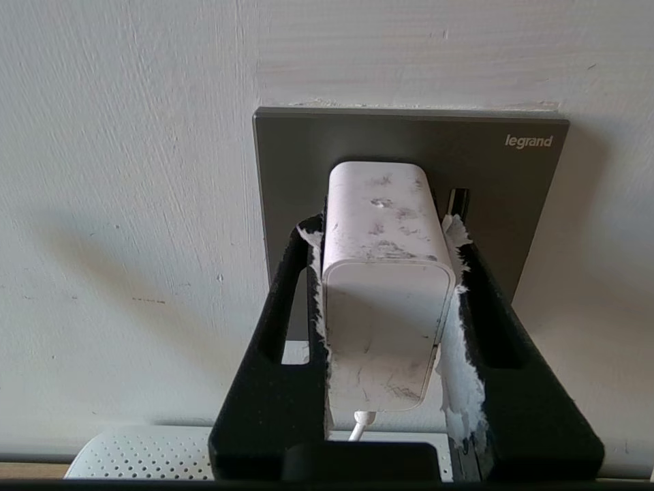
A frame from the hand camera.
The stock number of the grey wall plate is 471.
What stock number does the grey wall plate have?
Stock number 471

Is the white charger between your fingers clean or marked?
Marked with dark smudges

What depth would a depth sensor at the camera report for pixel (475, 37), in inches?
4.9

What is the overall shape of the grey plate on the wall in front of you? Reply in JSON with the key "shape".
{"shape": "rectangular"}

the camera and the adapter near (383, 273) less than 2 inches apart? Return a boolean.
false

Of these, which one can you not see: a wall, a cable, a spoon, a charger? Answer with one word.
Spoon

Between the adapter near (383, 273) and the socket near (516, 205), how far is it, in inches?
2.7

